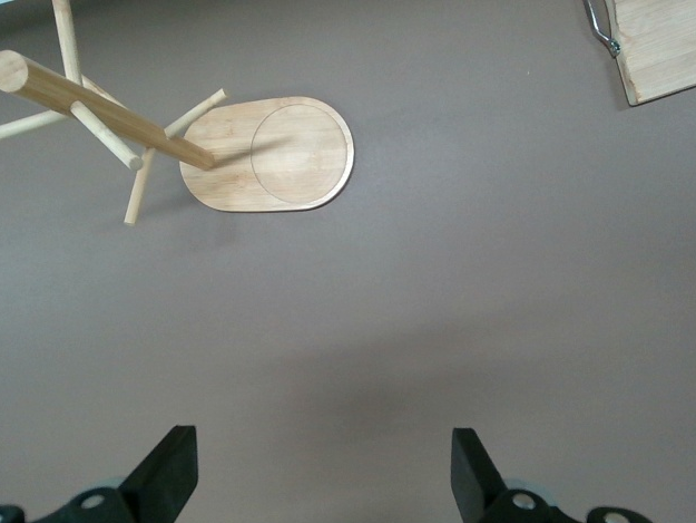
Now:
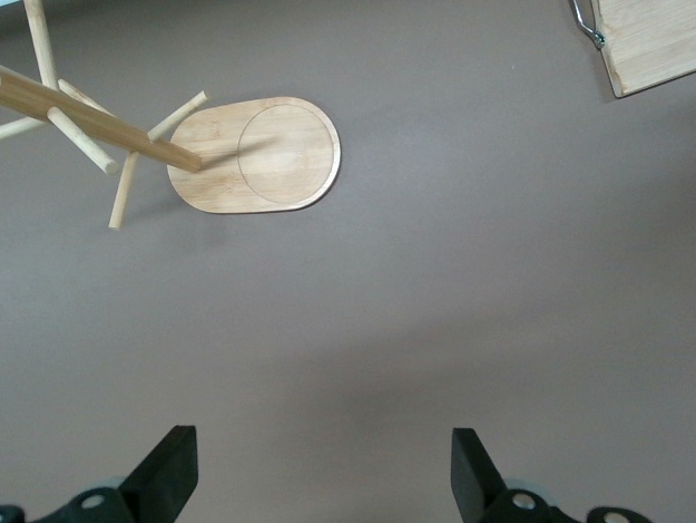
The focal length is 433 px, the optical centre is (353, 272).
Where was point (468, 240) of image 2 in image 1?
[479, 244]
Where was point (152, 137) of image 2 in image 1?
[168, 134]
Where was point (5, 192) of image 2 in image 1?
[16, 185]
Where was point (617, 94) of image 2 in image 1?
[631, 102]
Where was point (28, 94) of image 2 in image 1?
[53, 87]
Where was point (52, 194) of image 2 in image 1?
[63, 188]
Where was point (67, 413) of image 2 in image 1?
[72, 408]
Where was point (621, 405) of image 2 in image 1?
[628, 412]
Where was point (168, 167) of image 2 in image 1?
[181, 164]
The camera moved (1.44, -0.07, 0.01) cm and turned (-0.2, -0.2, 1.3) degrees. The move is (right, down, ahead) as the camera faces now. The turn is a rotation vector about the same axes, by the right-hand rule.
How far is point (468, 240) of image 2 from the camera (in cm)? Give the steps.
Same point in image 1: (479, 244)
Lens distortion: small
With the camera's turn undone = (479, 244) rotated by (0.2, 0.2, -1.3) degrees = (480, 240)
Parallax in x = 480 - 468 = 12 px
Pixels from centre = 480 - 353 = 127 px
Depth = (focal length × move right - pixels from centre × move ahead) / parallax = (433 × 1.44 - 127 × 0.01) / 12 = (623.52 - 1.27) / 12 = 622.25 / 12 = 51.9 cm
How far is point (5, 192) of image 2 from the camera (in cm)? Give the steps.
Same point in image 1: (16, 185)
Lens distortion: small
With the camera's turn undone = (16, 185) rotated by (0.2, 0.2, -1.3) degrees = (16, 191)
Parallax in x = 16 - 5 = 11 px
Pixels from centre = 16 - 353 = -337 px
Depth = (focal length × move right - pixels from centre × move ahead) / parallax = (433 × 1.44 - (-337) × 0.01) / 11 = (623.52 - (-3.37)) / 11 = 626.89 / 11 = 57.0 cm
